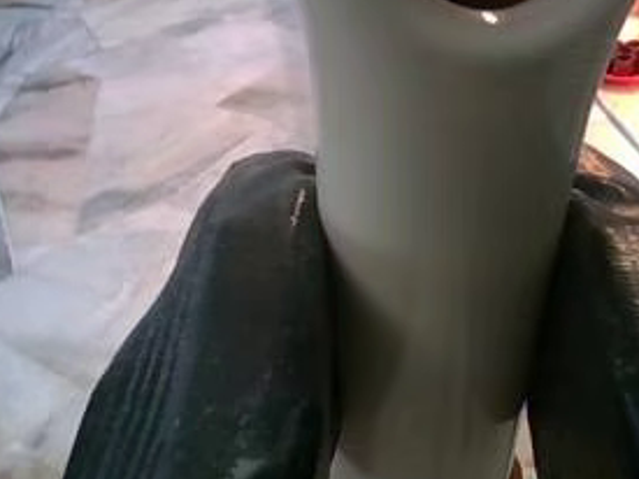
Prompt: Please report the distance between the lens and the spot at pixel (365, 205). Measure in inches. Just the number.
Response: 2.8

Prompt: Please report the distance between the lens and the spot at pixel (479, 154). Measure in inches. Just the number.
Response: 2.6

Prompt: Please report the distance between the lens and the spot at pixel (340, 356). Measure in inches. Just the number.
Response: 3.4

